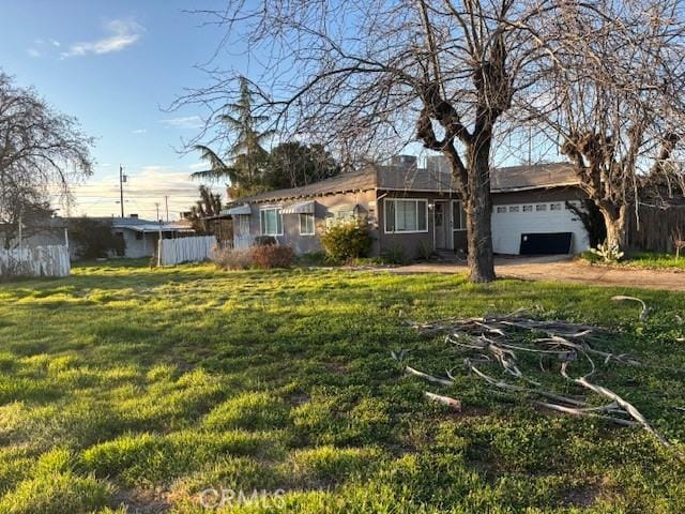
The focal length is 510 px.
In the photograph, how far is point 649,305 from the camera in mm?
7426

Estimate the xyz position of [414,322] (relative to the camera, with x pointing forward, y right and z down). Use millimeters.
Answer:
(6543, 935, 852)

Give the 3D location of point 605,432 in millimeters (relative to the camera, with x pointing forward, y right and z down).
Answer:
(3301, 1716, 1143)

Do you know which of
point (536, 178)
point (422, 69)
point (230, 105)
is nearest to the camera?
point (230, 105)

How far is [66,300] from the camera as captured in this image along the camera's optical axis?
430 inches

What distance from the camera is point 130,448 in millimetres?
3232

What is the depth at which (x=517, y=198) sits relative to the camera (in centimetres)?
2011

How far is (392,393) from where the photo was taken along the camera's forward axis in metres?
4.09

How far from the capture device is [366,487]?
2635 millimetres

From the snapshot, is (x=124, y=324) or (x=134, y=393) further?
(x=124, y=324)

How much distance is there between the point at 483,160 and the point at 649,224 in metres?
10.5

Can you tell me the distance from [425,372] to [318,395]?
3.47 feet

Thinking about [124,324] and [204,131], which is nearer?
[204,131]

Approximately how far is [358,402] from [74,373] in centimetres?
308

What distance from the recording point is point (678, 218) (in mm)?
15984

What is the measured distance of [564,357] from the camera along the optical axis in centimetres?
483

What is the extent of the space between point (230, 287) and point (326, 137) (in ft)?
22.6

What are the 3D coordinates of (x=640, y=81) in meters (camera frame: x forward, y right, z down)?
(3.16, 1.86, -1.09)

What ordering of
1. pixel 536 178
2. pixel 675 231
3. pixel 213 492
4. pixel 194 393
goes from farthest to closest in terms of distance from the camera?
1. pixel 536 178
2. pixel 675 231
3. pixel 194 393
4. pixel 213 492

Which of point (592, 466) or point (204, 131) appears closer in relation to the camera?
point (592, 466)

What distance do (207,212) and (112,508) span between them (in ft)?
109

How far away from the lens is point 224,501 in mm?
2582

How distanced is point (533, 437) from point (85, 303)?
9647mm
